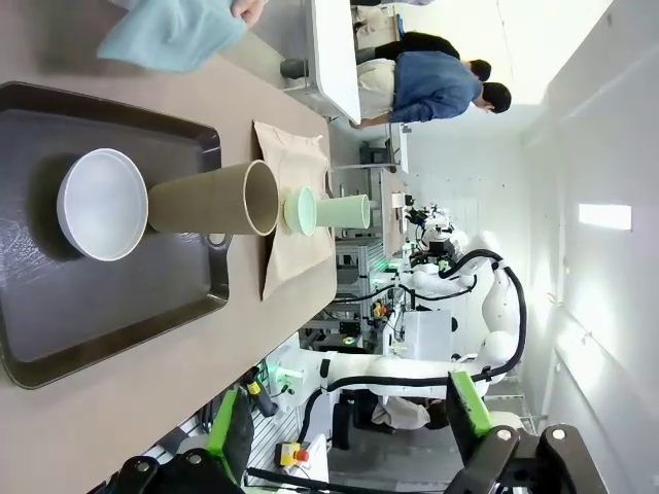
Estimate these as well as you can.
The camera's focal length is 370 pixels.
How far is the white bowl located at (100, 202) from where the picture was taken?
around 0.376 meters

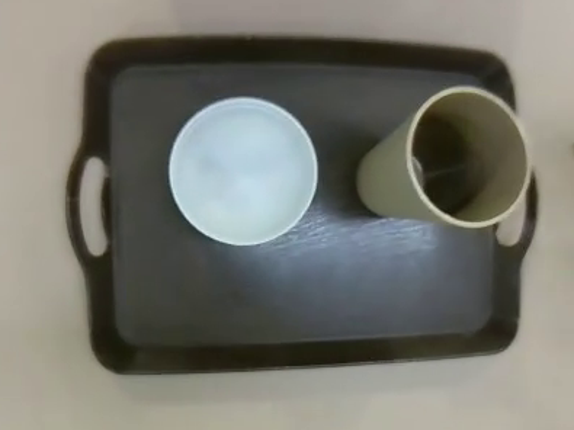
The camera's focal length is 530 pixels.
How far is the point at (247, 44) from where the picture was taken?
around 0.464 meters

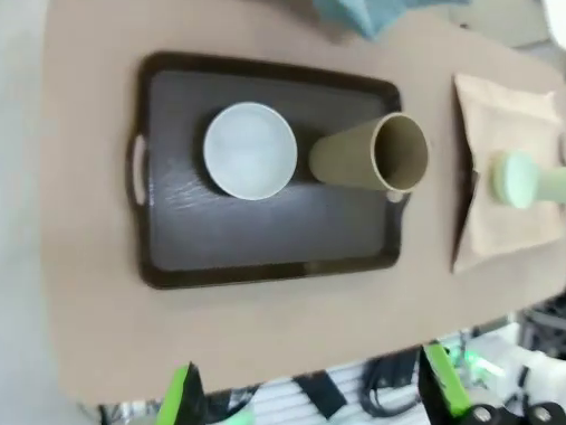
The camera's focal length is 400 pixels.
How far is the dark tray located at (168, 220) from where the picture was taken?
around 0.497 meters

